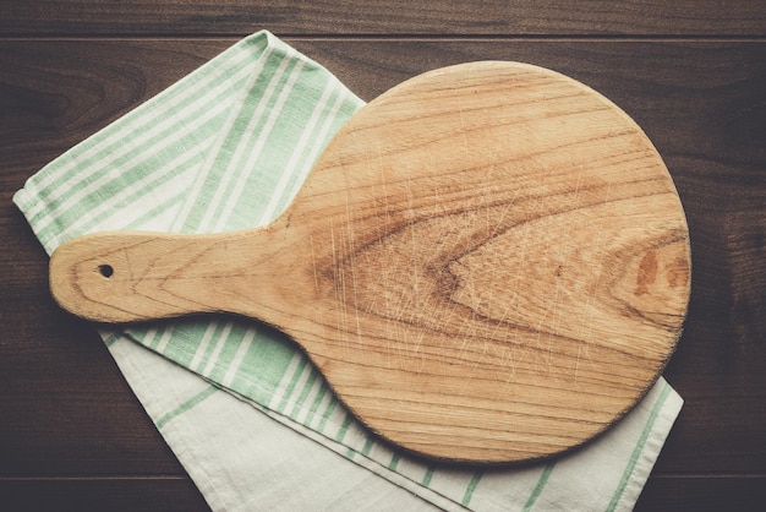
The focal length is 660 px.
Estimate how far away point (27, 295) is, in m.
0.432
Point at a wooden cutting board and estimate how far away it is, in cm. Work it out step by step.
Pixel: (447, 263)
Edge pixels: (50, 278), (687, 254)
Apparent size = sqrt((687 - 50)**2 + (278 - 254)**2) = 637 px
Physical size ~ 38.0 cm
Depth = focal length * physical size / apparent size = 660 * 38.0 / 637 = 39.4 cm
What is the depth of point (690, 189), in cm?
43.0
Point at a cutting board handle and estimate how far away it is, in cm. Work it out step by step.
Pixel: (156, 273)
Edge pixels: (50, 281), (268, 268)
Apparent size = sqrt((268 - 50)**2 + (281 - 268)**2) = 218 px
Physical size ~ 13.0 cm
Depth = focal length * physical size / apparent size = 660 * 13.0 / 218 = 39.4 cm
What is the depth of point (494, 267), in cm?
39.5
